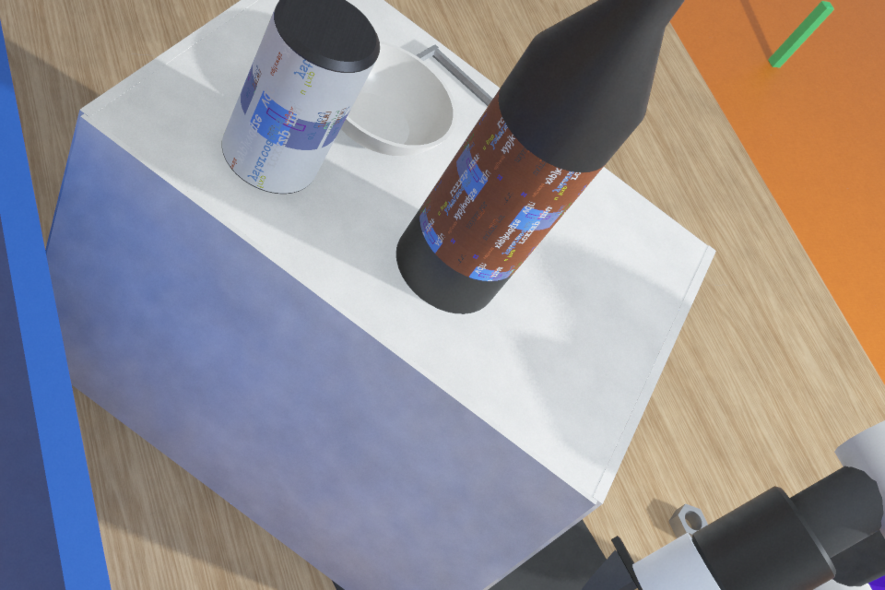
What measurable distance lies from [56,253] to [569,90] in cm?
40.9

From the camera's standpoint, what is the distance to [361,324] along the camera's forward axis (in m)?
0.647

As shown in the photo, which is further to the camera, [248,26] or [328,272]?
[248,26]

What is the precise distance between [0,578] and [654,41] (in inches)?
19.90

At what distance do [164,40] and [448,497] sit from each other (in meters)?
0.660

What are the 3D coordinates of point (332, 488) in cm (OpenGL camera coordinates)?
(-8.2, -14.5, -77.0)

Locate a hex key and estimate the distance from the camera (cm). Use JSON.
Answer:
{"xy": [455, 72], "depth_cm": 82.5}

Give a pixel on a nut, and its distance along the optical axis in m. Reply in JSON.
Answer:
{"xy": [688, 514], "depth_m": 1.052}

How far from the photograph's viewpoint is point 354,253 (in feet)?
2.222

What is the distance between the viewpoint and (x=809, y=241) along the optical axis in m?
3.053

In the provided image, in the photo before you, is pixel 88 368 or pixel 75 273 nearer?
pixel 75 273

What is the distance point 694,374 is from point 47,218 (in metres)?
0.715

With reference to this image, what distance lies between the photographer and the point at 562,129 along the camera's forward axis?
554 millimetres

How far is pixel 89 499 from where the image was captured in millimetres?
505

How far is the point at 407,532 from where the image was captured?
760 millimetres

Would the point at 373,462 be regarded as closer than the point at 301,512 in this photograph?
Yes

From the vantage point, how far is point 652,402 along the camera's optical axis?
1.132m

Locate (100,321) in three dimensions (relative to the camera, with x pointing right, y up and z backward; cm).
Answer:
(-25.7, -2.0, -77.3)

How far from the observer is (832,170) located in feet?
10.974
